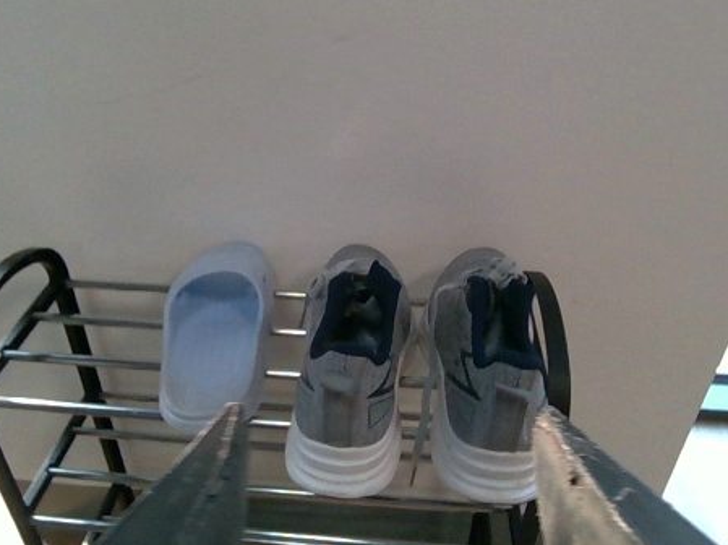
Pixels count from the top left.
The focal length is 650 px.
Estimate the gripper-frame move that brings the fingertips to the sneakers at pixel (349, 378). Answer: left 0.4cm, then down 18.6cm, then forward 24.4cm
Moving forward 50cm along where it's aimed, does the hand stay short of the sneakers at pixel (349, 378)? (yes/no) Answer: no
